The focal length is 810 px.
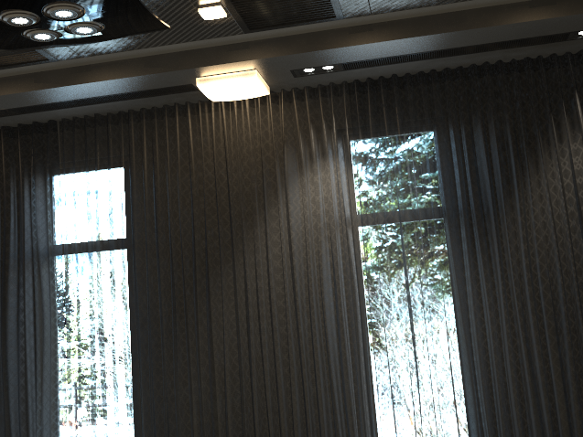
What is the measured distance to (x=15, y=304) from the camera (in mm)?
7097

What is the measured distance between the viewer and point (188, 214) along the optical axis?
6.92 m

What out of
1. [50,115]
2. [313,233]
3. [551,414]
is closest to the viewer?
[551,414]

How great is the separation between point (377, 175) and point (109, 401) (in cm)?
289

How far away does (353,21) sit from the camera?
5.93m

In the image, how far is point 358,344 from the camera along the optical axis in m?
6.44

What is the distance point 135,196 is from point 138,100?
0.83 m

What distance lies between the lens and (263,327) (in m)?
6.56

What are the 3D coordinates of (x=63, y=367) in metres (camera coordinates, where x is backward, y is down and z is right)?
(-6.94, 1.27, -1.94)

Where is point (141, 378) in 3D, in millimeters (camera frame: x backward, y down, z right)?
(-6690, 1304, -1230)

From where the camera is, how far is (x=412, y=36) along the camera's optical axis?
593 cm

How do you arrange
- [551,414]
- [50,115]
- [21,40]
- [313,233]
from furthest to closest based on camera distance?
[50,115] → [313,233] → [551,414] → [21,40]

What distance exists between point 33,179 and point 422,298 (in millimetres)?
3503

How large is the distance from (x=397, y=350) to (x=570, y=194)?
1.81m

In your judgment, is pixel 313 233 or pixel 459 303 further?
pixel 313 233

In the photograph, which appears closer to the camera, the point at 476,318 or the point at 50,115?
the point at 476,318

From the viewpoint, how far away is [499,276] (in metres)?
6.30

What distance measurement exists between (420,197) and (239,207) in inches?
59.3

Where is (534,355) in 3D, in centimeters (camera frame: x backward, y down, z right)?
(-622, 102, 182)

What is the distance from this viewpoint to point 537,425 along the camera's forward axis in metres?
6.12

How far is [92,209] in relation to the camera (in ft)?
23.1

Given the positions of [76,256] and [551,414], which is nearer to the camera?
[551,414]

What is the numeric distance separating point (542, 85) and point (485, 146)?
2.21 feet
